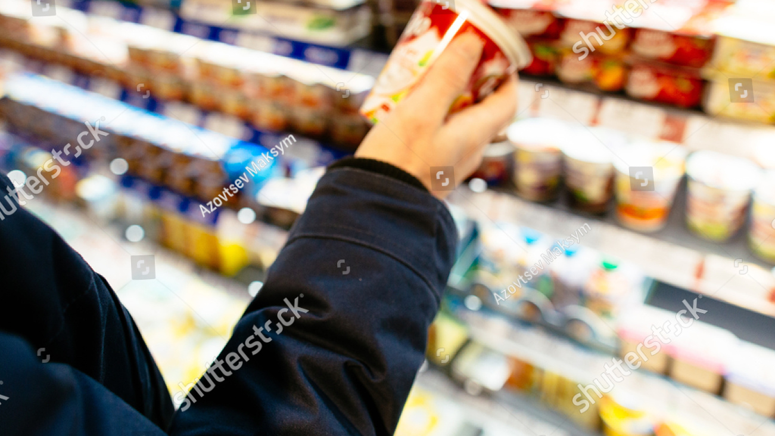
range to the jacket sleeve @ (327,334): 19.9 inches
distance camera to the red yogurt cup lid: 24.9 inches
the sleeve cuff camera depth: 21.7 inches
